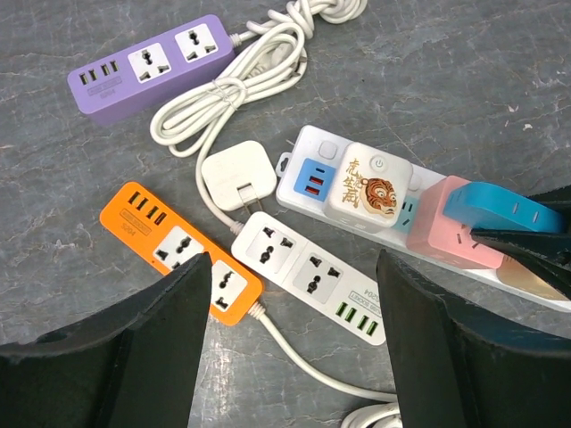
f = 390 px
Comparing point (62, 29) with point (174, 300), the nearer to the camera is point (174, 300).
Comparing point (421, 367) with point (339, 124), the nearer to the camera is point (421, 367).
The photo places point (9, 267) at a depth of 37.4 cm.
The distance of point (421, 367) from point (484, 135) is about 36.5 cm.
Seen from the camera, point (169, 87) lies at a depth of 38.7 cm.
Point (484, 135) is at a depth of 39.5 cm.
